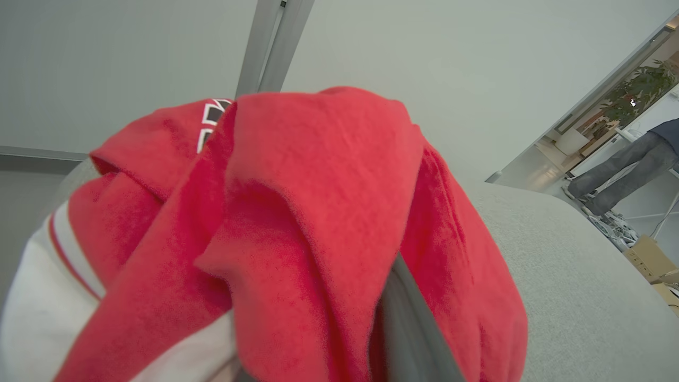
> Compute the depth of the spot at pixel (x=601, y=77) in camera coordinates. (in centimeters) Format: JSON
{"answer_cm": 77.7}
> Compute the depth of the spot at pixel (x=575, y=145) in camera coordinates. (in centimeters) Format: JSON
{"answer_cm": 357.3}
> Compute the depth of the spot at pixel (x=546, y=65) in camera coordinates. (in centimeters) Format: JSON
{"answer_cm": 66.7}
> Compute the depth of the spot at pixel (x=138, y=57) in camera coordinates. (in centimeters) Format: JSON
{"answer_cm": 38.0}
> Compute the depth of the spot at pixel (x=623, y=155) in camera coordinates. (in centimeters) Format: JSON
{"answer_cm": 246.5}
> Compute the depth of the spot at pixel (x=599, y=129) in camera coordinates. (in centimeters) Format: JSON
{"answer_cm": 340.6}
